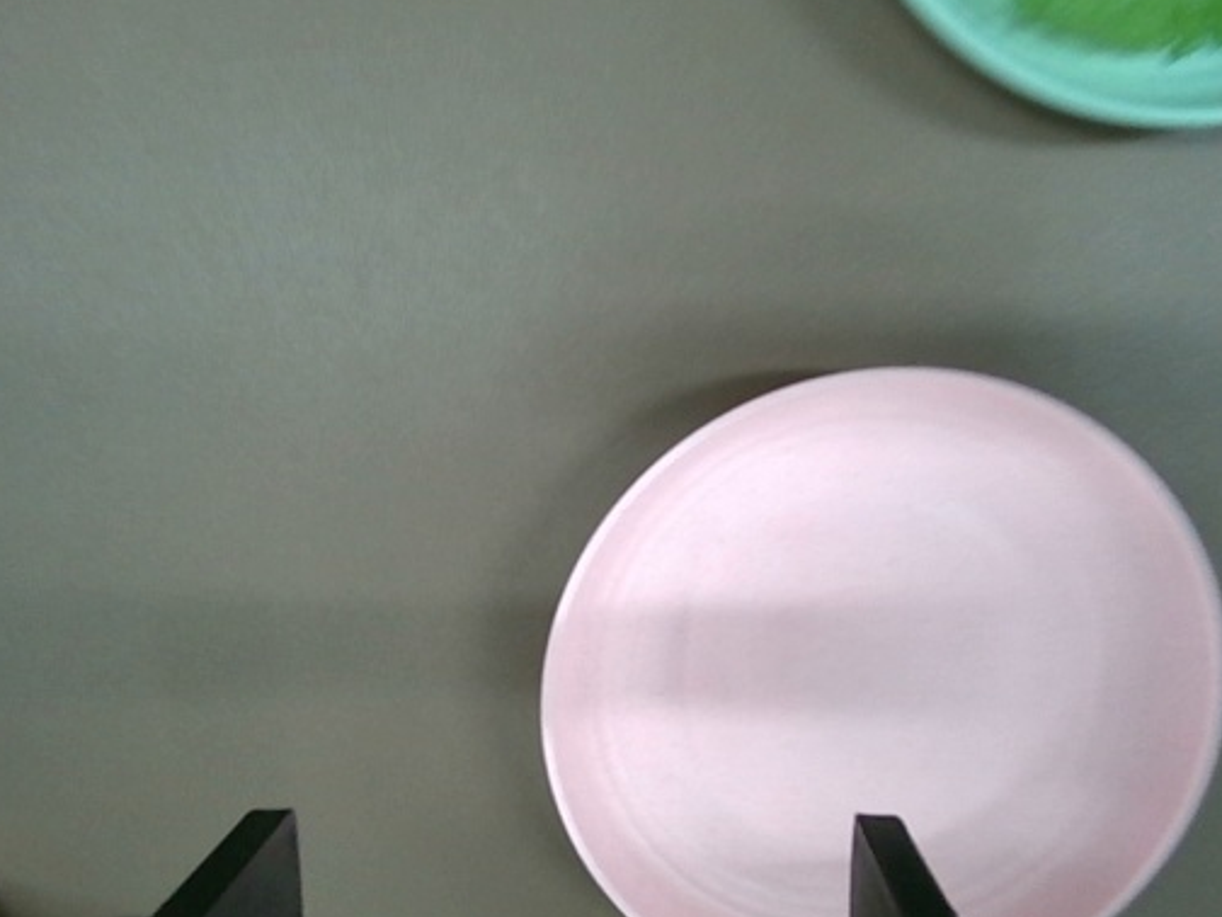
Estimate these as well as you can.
Query: Tell me how wide the pink plate at <886, 682> is. Answer in a sentence.
Result: It measures about 8.0 in.
Query: Tell me how far into the scene the pink plate at <886, 682> sits, measured from the camera. Tell me briefly.
Result: Looks like 11.8 in.
